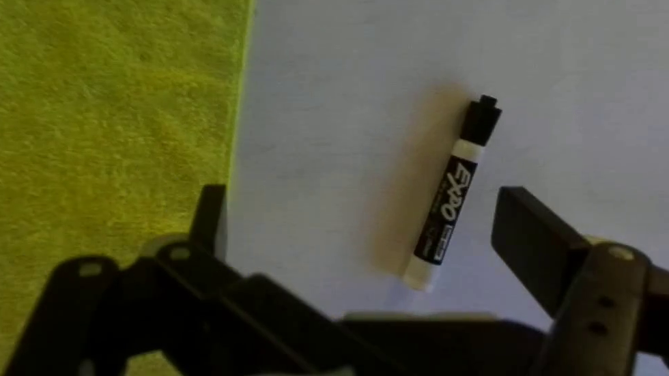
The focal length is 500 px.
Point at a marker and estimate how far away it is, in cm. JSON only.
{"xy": [482, 114], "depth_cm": 29.4}
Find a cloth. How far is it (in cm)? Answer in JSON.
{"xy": [39, 3], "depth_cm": 22.6}
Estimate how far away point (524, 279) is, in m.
0.142
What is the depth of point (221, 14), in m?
0.248
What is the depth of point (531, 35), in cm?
30.2
